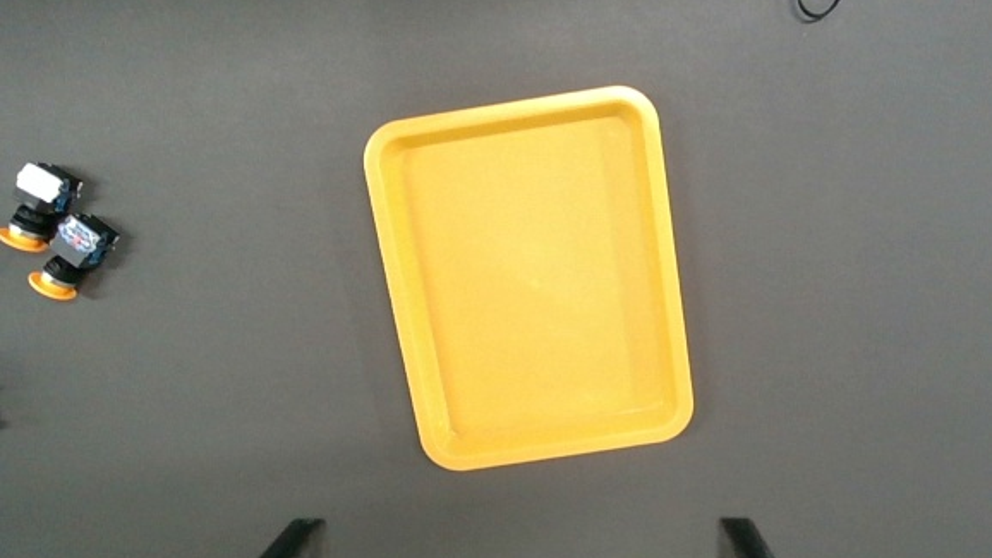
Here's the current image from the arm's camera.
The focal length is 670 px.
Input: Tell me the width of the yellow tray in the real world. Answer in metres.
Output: 0.264
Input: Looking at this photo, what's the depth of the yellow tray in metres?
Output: 0.628
